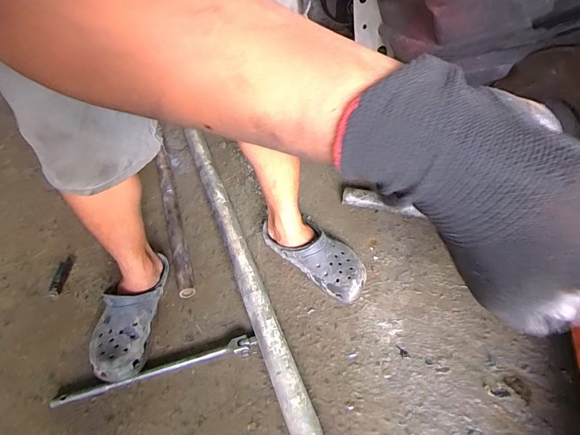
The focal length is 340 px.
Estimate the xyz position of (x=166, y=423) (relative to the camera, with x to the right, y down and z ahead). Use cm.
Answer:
(-21.0, 35.0, 57.9)

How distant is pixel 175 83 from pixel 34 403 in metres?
0.748

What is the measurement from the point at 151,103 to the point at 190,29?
0.126 ft

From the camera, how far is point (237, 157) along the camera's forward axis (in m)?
0.992

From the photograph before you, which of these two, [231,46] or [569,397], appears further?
[569,397]

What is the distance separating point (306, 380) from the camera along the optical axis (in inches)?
23.91

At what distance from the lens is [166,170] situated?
0.966 meters

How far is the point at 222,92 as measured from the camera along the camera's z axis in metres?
0.143

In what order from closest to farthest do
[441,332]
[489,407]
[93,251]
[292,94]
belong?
[292,94]
[489,407]
[441,332]
[93,251]

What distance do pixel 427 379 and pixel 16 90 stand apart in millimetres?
708

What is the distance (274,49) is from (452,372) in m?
0.657

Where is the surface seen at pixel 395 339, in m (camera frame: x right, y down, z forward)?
(0.201, 0.233, 0.649)

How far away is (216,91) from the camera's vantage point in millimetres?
144

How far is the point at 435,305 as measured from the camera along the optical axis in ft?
2.264

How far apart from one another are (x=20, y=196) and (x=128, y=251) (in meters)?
0.647

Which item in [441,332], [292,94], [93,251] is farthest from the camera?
[93,251]

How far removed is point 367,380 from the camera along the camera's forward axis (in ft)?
1.995

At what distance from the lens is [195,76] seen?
0.143m

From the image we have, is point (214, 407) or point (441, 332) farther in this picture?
point (441, 332)

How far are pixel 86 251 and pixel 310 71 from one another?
88.1cm

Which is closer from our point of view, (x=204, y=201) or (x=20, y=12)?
(x=20, y=12)

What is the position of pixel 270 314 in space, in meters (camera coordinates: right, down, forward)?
(-0.037, 0.184, 0.648)

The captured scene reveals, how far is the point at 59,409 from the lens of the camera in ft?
1.947
